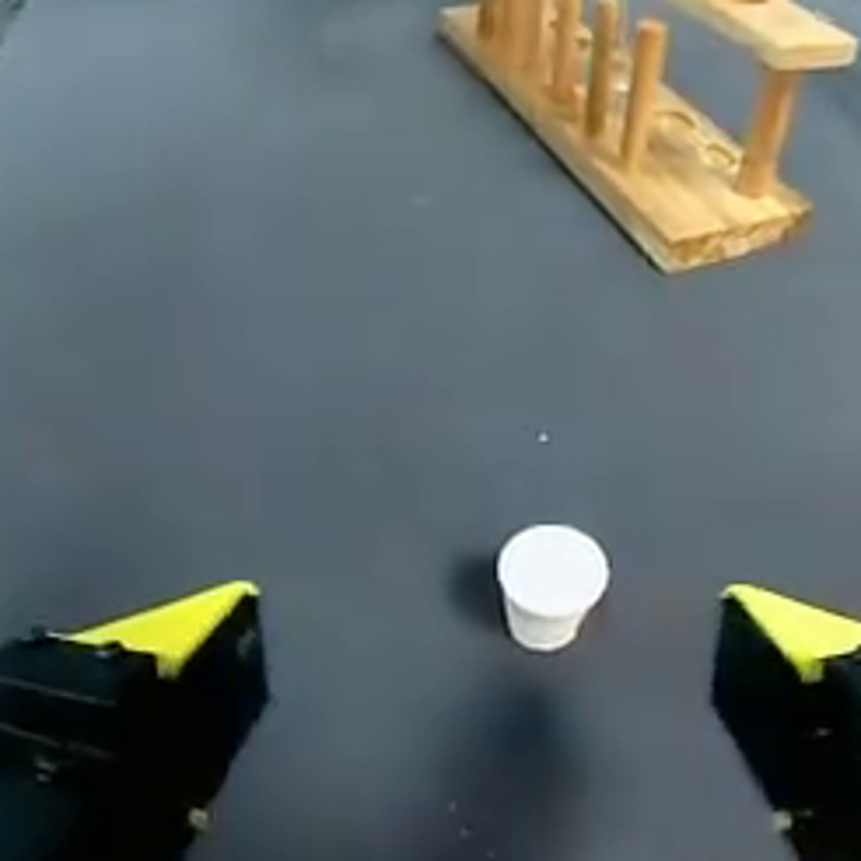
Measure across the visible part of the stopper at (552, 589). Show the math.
True size ≈ 2.2 cm
Opposite edges: (498, 589), (607, 589)
Size in pixels = 607 - 498 = 109 px
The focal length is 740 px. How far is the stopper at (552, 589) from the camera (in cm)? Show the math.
Depth = focal length × true size / size in pixels = 740 × 2.2 / 109 = 14.9 cm
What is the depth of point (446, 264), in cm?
25.7
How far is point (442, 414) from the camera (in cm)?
20.9
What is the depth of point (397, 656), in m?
0.16
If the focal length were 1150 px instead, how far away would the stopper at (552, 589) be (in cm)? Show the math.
Depth = focal length × true size / size in pixels = 1150 × 2.2 / 109 = 23.2 cm
